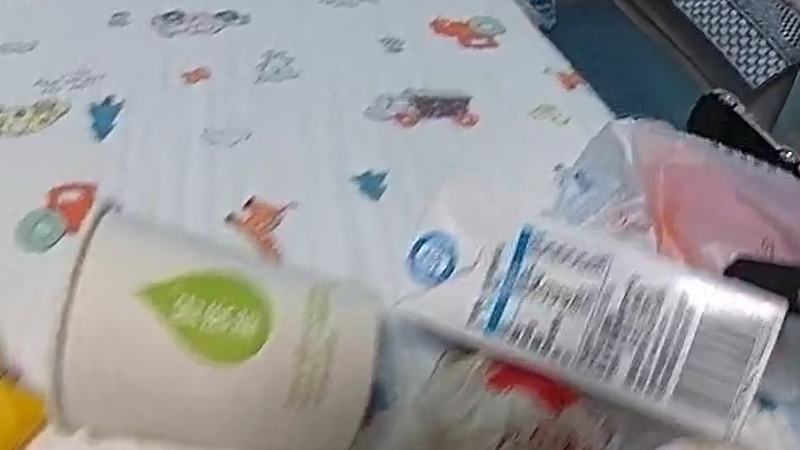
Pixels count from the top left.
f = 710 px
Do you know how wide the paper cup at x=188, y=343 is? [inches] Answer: Roughly 2.0 inches.
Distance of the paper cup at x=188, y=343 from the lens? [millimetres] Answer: Around 165 millimetres.
